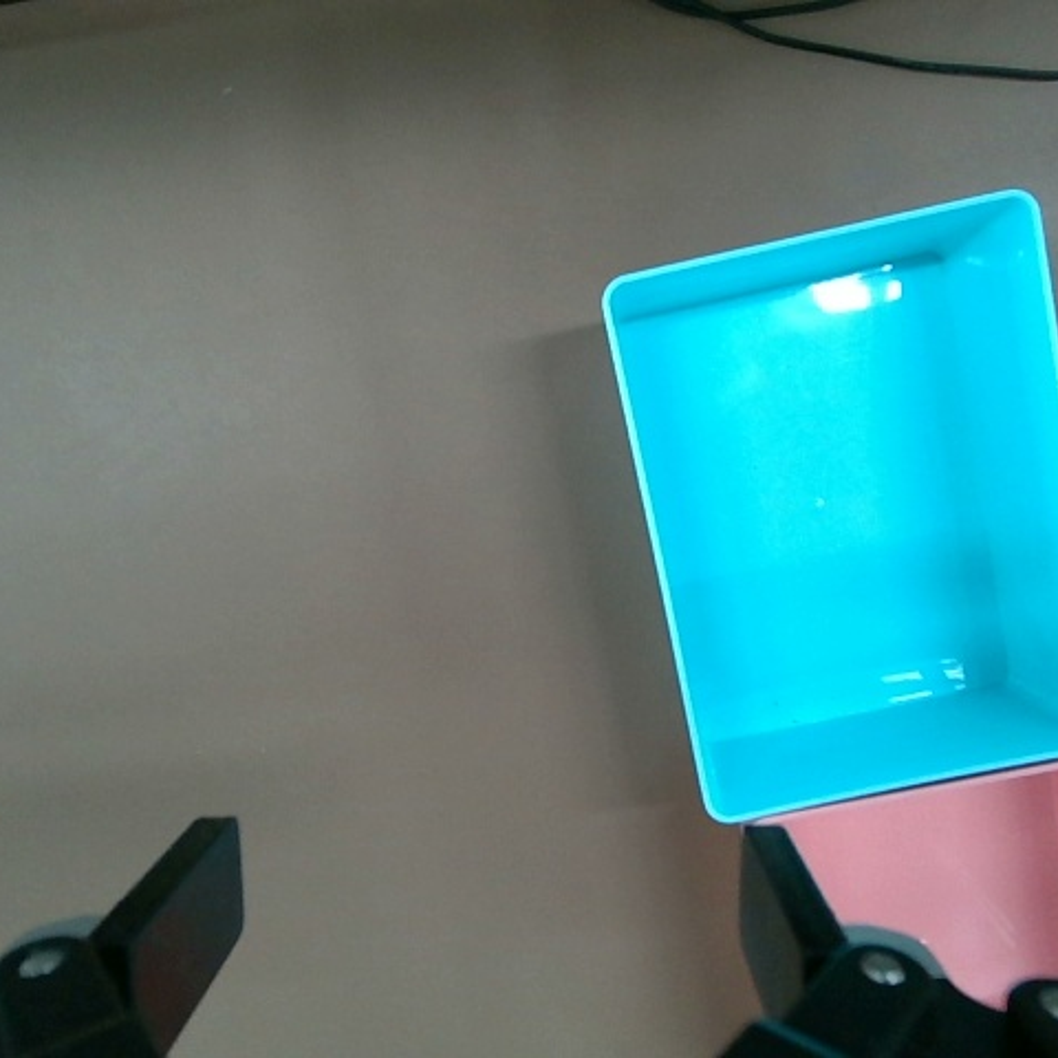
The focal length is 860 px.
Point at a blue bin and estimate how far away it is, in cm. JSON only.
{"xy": [845, 397], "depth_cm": 57.0}
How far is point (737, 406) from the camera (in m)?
0.572
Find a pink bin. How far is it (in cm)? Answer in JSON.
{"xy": [1026, 871], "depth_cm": 59.3}
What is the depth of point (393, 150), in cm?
56.2
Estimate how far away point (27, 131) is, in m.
0.568
